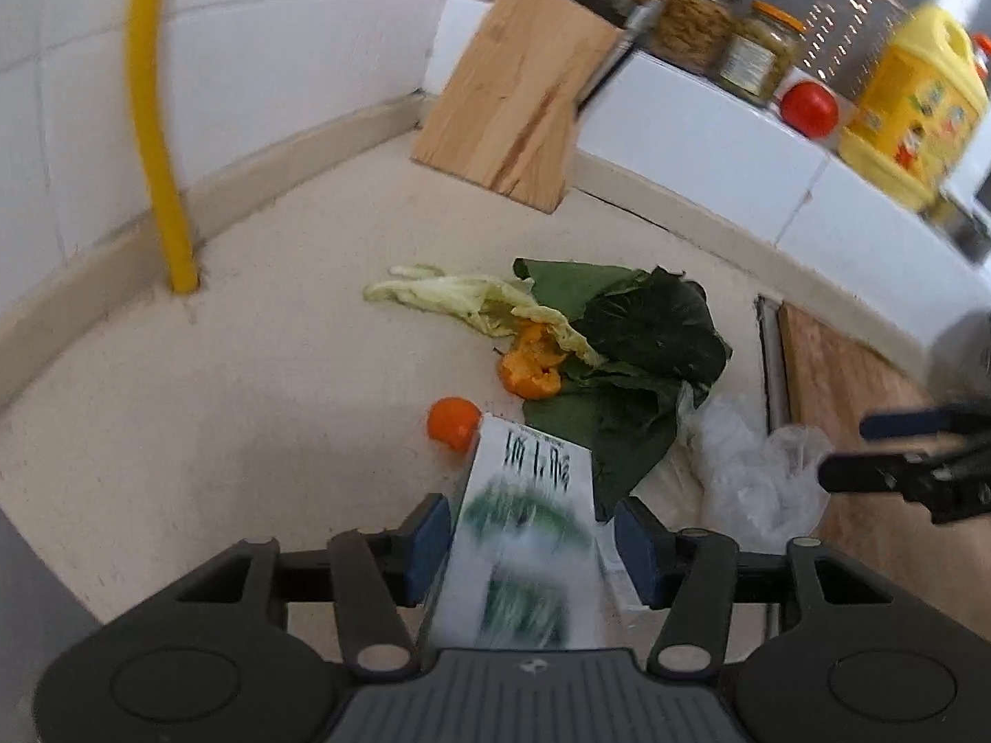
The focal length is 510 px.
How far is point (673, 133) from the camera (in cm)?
48.0
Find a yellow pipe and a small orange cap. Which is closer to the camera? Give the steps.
Yellow pipe: at (154, 116), depth ≈ 19.8 cm
Small orange cap: at (453, 421), depth ≈ 25.6 cm
Compare the depths: 19.8 < 25.6
Closer: yellow pipe
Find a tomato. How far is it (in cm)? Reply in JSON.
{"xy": [811, 108], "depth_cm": 42.4}
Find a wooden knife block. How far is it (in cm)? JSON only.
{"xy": [511, 95], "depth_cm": 40.3}
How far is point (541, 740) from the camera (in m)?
0.047
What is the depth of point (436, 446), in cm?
26.1
